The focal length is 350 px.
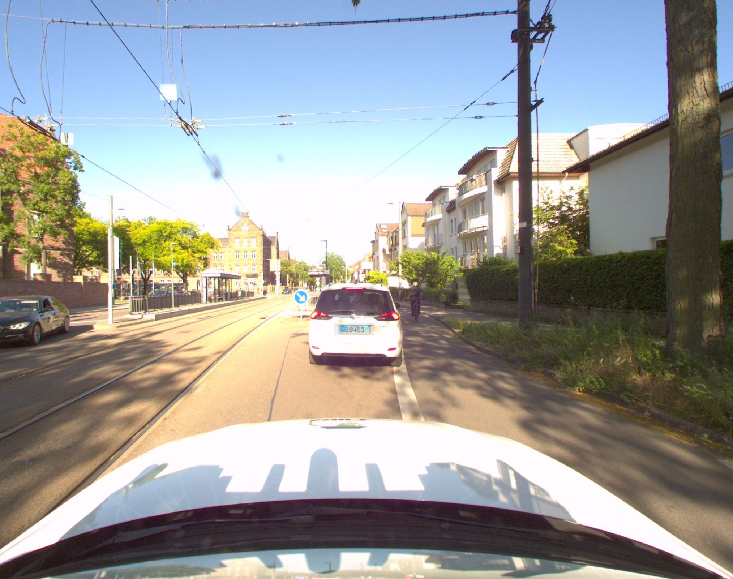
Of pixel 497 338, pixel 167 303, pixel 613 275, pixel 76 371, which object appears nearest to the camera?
pixel 76 371

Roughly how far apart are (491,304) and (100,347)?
51.6 ft

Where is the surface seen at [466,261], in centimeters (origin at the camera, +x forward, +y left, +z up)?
(2850, -769, 217)

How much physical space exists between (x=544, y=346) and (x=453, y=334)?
5.68m

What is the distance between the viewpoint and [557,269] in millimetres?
12596

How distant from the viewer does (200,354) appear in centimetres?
800

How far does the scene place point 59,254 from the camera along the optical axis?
34.3 m

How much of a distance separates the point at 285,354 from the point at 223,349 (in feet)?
5.96

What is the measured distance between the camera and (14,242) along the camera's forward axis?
30.8 m

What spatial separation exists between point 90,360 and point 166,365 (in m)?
2.23

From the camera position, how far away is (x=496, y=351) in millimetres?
8335

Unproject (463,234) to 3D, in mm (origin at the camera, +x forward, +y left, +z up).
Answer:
(29134, -7635, 4369)

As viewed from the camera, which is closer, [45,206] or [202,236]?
[45,206]

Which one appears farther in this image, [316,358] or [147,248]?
[147,248]

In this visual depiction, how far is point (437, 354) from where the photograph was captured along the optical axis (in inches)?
324

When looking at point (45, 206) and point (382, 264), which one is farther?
point (382, 264)

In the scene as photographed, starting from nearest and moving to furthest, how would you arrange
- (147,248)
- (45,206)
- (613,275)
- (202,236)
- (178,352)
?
(178,352) < (613,275) < (45,206) < (147,248) < (202,236)

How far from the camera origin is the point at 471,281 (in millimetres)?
19289

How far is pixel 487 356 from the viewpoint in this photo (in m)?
8.11

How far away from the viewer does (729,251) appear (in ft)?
25.2

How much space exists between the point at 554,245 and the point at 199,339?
16.5m

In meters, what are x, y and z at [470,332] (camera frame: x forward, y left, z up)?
(10.96, -3.06, -1.27)

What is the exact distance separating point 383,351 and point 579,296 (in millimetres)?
8432
